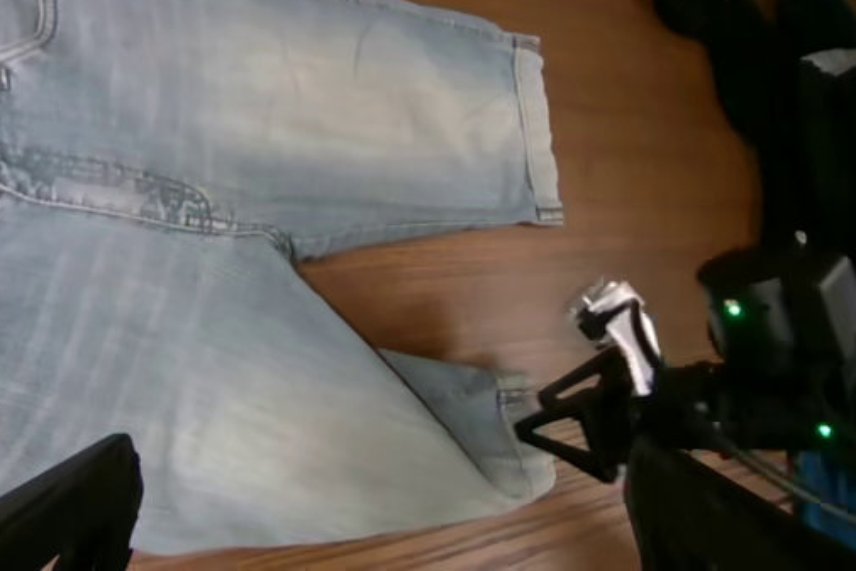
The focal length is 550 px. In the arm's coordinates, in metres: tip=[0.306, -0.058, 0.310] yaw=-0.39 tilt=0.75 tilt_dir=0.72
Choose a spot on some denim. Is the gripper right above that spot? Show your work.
Denim: at (200, 122)
Spot straight below the gripper: (212, 396)
Offset right in the image ≈ -0.023 m
Offset up in the image ≈ 0.205 m
Image right, in the arm's axes = (cos(yaw), sin(yaw)) = (cos(-0.39), sin(-0.39)) = (0.925, -0.380)
Image up, in the arm's axes = (-sin(yaw), cos(yaw)) = (0.380, 0.925)
Move = offset right * image right + offset up * image up = -0.023 * (0.925, -0.380) + 0.205 * (0.380, 0.925) = (0.057, 0.198) m
New position = tip + move = (0.306, -0.058) + (0.057, 0.198) = (0.363, 0.140) m
Distance to move = sqrt(0.057^2 + 0.198^2) = 0.206 m
Lined up (within 0.02 m)? 0.206 >= 0.02, so no
